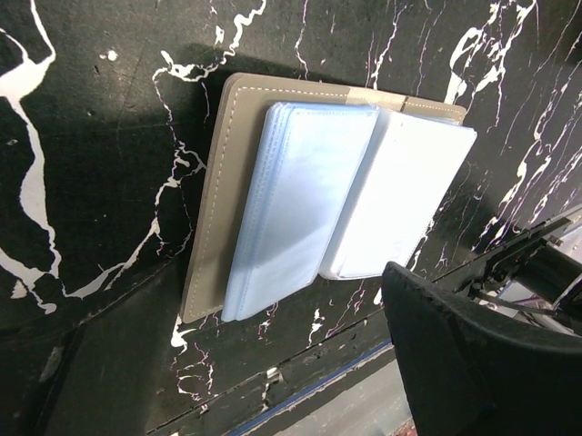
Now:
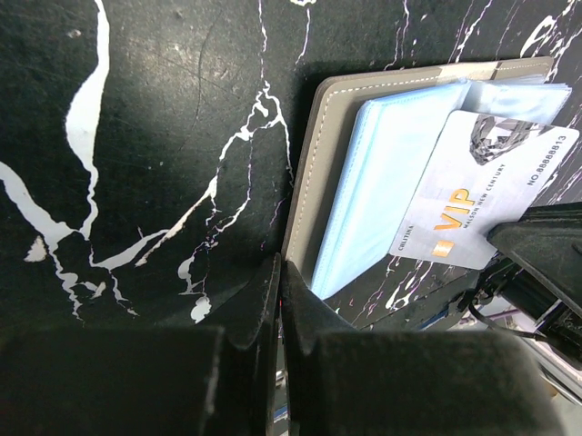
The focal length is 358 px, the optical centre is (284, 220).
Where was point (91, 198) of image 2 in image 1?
[53, 248]
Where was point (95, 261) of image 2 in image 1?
[67, 292]
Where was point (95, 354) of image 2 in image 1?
on the gripper
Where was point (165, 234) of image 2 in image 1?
[123, 266]
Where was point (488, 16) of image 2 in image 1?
[397, 45]
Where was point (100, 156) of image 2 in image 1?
[53, 218]
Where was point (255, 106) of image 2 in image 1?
[176, 161]
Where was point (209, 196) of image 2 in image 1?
[154, 233]
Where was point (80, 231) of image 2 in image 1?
[50, 272]
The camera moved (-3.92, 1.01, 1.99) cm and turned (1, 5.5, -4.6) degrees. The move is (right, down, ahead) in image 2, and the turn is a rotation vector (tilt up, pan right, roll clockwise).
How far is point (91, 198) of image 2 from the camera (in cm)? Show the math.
Match in image 1: (53, 248)
Lens distortion: small
With the camera's turn undone = (53, 248) rotated by (-1, -5.5, 4.6) degrees = (-1, 235)
Shift in x = -1 - 91 = -92 px
Pixels from centre = -1 - 284 = -285 px
Depth = (focal length · move right - pixels from centre · move ahead) / shift = (358 · (-3.92) - (-285) · 1.99) / (-92) = (-1403.36 - (-567.15)) / (-92) = -836.21 / (-92) = 9.1 cm
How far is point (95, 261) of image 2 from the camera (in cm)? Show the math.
Match in image 1: (67, 292)
Lens distortion: small
With the camera's turn undone = (67, 292) rotated by (-1, -5.5, 4.6) degrees = (10, 283)
Shift in x = 10 - 95 = -85 px
Pixels from centre = 10 - 284 = -274 px
Depth = (focal length · move right - pixels from centre · move ahead) / shift = (358 · (-3.92) - (-274) · 1.99) / (-85) = (-1403.36 - (-545.26)) / (-85) = -858.1 / (-85) = 10.1 cm
